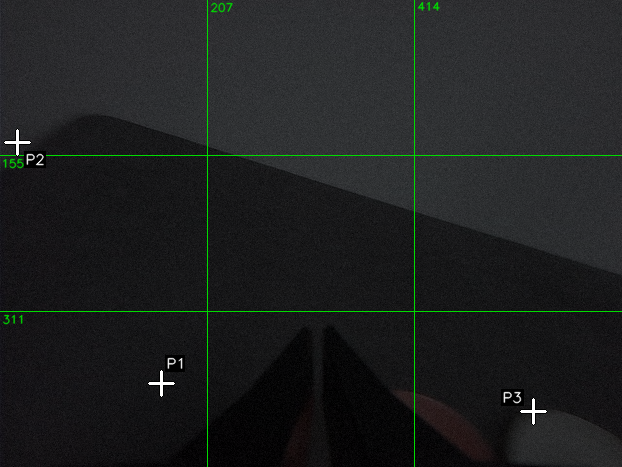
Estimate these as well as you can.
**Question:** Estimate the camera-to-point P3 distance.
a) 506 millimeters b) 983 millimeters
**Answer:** a

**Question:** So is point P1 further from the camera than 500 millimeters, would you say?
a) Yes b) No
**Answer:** b

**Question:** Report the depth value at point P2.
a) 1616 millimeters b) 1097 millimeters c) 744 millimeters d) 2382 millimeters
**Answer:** c

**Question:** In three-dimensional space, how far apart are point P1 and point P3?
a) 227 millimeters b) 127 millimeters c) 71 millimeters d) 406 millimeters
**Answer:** d

